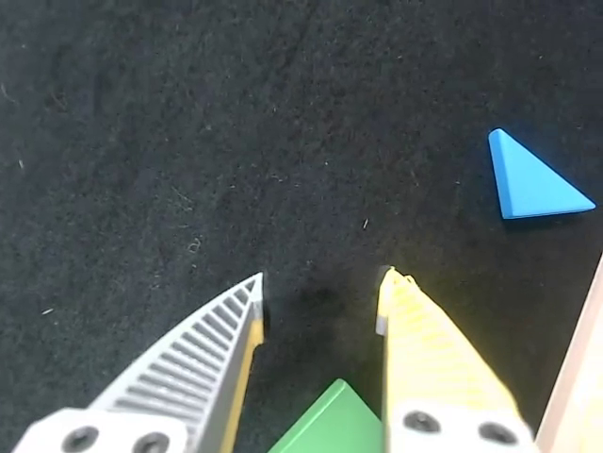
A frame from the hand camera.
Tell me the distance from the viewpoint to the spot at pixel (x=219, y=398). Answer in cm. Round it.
9 centimeters.
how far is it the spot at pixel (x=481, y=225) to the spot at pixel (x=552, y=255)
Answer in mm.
30 millimeters.
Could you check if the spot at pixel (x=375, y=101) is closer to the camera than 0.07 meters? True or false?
False.
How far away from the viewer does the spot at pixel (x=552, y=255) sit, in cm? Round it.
17 centimeters.
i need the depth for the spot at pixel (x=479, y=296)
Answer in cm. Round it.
16 centimeters.
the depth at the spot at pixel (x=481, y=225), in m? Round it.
0.17 meters.
